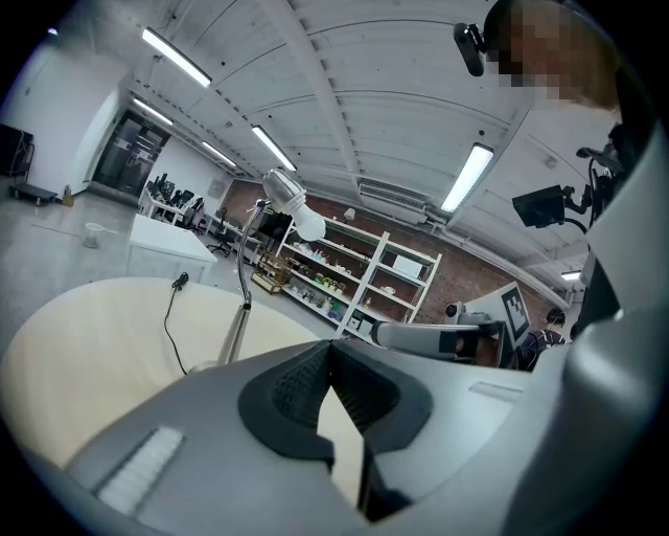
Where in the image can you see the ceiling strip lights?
[471, 176]

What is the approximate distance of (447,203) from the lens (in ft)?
5.91

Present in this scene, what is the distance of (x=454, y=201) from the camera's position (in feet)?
5.56

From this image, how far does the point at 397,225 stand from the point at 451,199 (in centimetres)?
165.9

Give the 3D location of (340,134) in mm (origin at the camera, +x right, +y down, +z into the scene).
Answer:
(150, -1829, 1842)

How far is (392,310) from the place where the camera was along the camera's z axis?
124.39 inches

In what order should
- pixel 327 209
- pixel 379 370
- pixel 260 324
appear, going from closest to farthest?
pixel 379 370 → pixel 260 324 → pixel 327 209

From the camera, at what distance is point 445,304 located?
278.6cm

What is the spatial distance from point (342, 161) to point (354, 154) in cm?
47.2

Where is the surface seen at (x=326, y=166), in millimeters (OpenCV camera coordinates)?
(-62, -2100, 3070)

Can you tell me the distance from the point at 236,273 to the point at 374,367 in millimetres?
3751

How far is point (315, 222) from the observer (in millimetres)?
250

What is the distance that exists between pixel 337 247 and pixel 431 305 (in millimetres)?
2309

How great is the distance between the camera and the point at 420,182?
226.8cm

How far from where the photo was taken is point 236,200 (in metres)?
5.32

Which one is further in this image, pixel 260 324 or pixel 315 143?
pixel 315 143

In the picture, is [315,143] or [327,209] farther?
[327,209]

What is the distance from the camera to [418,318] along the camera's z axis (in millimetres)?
2941
